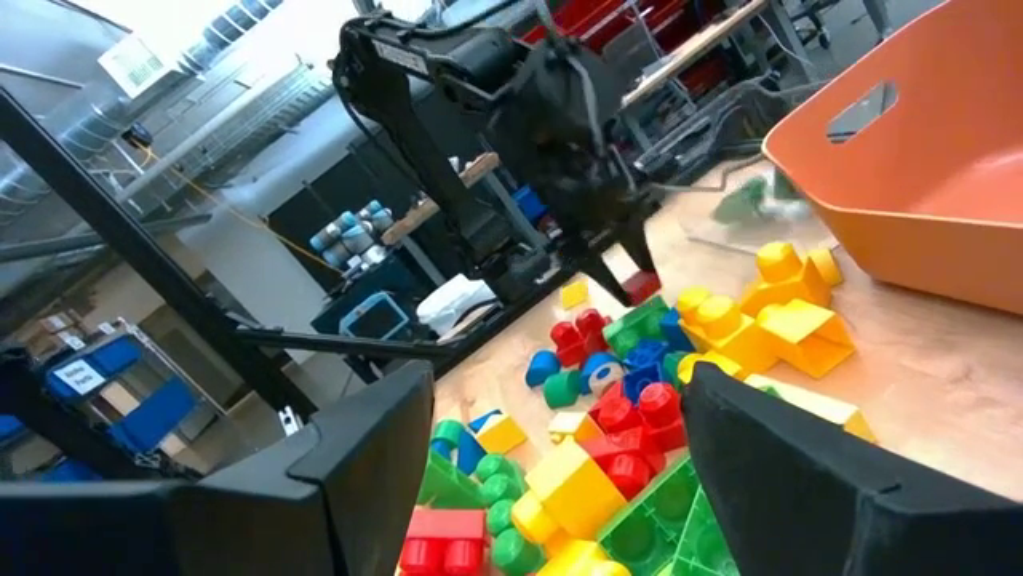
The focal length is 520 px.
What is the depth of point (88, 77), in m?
3.365
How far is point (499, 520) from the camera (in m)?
0.349
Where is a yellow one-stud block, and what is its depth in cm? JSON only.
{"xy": [804, 327], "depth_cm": 31.9}
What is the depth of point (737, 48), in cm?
343.8
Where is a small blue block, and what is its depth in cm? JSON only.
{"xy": [545, 367], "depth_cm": 54.5}
